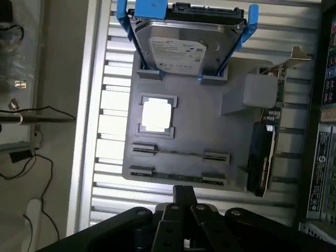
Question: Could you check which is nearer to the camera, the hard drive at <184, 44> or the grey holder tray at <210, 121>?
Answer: hard drive

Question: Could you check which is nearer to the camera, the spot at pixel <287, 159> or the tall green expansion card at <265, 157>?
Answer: tall green expansion card at <265, 157>

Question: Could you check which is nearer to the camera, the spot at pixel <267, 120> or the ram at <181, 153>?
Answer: spot at pixel <267, 120>

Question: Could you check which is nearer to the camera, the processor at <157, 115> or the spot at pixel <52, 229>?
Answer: processor at <157, 115>

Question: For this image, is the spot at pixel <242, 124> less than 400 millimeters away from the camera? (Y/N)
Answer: Y

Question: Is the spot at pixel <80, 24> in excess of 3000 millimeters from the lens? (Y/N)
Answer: N

